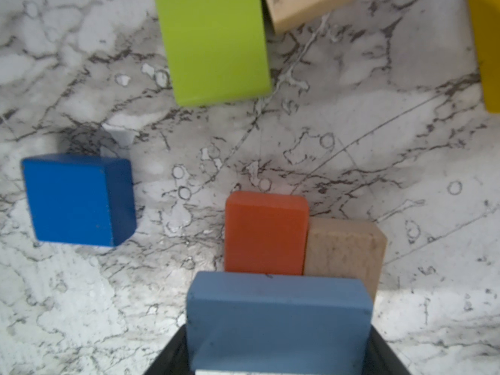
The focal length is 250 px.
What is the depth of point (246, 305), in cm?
7.8
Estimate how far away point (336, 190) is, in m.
0.100
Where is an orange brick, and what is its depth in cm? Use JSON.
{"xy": [267, 220], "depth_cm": 8.8}
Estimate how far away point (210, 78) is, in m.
0.076
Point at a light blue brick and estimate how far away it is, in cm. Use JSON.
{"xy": [264, 323], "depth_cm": 8.0}
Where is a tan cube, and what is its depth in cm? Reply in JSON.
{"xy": [345, 244], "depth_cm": 9.0}
